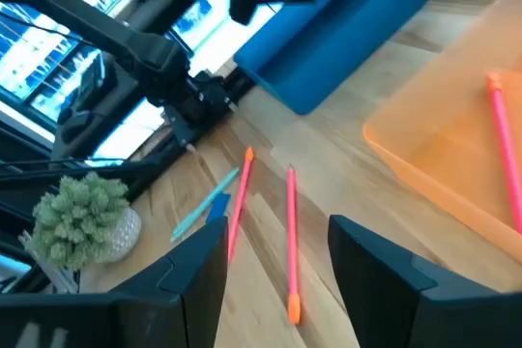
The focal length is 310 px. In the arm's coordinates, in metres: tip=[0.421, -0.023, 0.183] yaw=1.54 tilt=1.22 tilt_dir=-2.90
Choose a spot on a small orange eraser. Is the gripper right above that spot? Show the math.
Small orange eraser: at (295, 298)
Going straight down, the gripper lands: below the image
Gap right in the image ≈ -0.093 m
Gap up in the image ≈ 0.057 m
Image right, in the arm's axes = (cos(yaw), sin(yaw)) = (cos(1.54), sin(1.54)) = (0.031, 1.000)
Image up, in the arm's axes = (-sin(yaw), cos(yaw)) = (-1.000, 0.031)
Move = gap right × image right + gap up × image up = -0.093 × (0.031, 1.000) + 0.057 × (-1.000, 0.031) = (-0.060, -0.091) m
Target = tip + move = (0.421, -0.023) + (-0.060, -0.091) = (0.361, -0.114) m
Distance to move = √((-0.060)² + (-0.091)²) = 0.109 m
Lined up (within 0.02 m)? 0.109 ≥ 0.02, so no
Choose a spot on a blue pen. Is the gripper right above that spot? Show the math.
Blue pen: at (189, 220)
Going straight down, the gripper lands: below the image
Gap right in the image ≈ -0.252 m
Gap up in the image ≈ 0.208 m
Image right, in the arm's axes = (cos(yaw), sin(yaw)) = (cos(1.54), sin(1.54)) = (0.031, 1.000)
Image up, in the arm's axes = (-sin(yaw), cos(yaw)) = (-1.000, 0.031)
Move = gap right × image right + gap up × image up = -0.252 × (0.031, 1.000) + 0.208 × (-1.000, 0.031) = (-0.216, -0.246) m
Target = tip + move = (0.421, -0.023) + (-0.216, -0.246) = (0.205, -0.269) m
Distance to move = √((-0.216)² + (-0.246)²) = 0.327 m
Lined up (within 0.02 m)? 0.327 ≥ 0.02, so no
